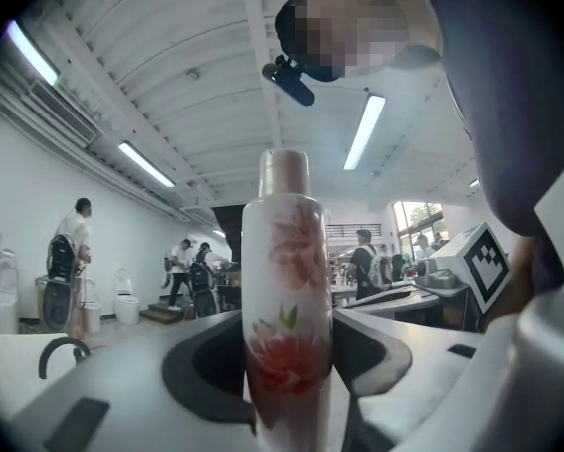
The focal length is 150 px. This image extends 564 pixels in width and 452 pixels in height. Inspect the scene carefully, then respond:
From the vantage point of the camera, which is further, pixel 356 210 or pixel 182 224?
pixel 356 210

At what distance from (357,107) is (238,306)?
3826mm

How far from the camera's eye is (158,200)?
307.8cm

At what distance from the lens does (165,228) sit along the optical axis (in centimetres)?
366.8

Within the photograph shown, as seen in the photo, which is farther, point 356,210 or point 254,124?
point 356,210

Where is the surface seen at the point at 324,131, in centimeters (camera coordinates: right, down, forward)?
(59.8, -136.9, 195.8)

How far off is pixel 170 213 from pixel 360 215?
622.9 cm

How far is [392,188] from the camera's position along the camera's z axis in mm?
3060

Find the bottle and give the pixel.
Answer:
(287, 311)

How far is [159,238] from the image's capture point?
3.438m

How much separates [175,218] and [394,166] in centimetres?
551.4

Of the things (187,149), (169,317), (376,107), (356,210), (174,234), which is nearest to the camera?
(376,107)

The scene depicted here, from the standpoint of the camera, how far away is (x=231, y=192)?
3.461 meters

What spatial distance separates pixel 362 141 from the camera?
1.649 meters

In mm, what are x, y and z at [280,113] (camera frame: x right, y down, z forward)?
(-40, -1450, 1708)

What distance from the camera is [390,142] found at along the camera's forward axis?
1.925 metres

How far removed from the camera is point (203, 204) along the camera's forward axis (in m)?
3.516

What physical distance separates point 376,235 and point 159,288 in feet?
23.546
